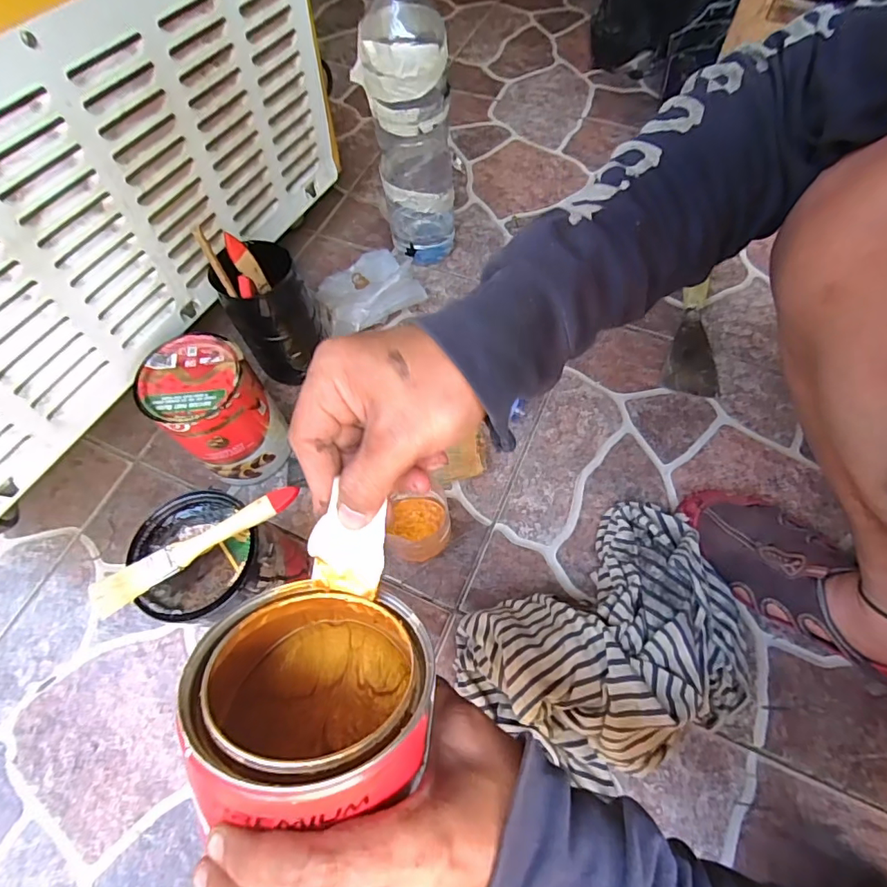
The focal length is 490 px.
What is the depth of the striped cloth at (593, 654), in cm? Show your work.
Opposite edges: (463, 698), (692, 527)
Physical span parallel to the image plane ≈ 23.8 cm
Span in pixels = √((692 - 463)² + (698 - 527)²) = 286 px
Distance = focal length × physical span / span in pixels = 490 × 23.8 / 286 = 40.8 cm
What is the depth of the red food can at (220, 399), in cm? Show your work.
Opposite edges: (154, 349), (284, 464)
Physical span parallel to the image plane ≈ 17.8 cm
Span in pixels = √((284 - 154)² + (464 - 349)²) = 174 px
Distance = focal length × physical span / span in pixels = 490 × 17.8 / 174 = 50.1 cm
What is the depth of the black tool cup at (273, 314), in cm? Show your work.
Opposite edges: (222, 249), (300, 383)
Physical span parallel to the image plane ≈ 16.7 cm
Span in pixels = √((300 - 222)² + (383 - 249)²) = 155 px
Distance = focal length × physical span / span in pixels = 490 × 16.7 / 155 = 52.8 cm
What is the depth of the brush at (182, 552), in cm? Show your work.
Opposite edges: (92, 605), (291, 486)
Physical span parallel to the image plane ≈ 17.4 cm
Span in pixels = √((291 - 92)² + (605 - 486)²) = 232 px
Distance = focal length × physical span / span in pixels = 490 × 17.4 / 232 = 36.8 cm
